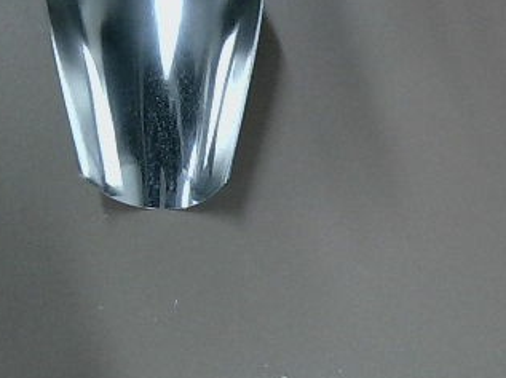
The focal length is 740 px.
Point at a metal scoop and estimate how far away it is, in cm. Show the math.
Pixel: (158, 47)
Edge pixels: (51, 31), (259, 31)
Apparent span = 259 - 51 = 208 px
Actual span ≈ 9.1 cm
Distance = focal length * actual span / apparent span = 740 * 9.1 / 208 = 32.4 cm
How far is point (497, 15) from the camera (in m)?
0.372
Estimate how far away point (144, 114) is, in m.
0.338
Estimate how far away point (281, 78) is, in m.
0.364
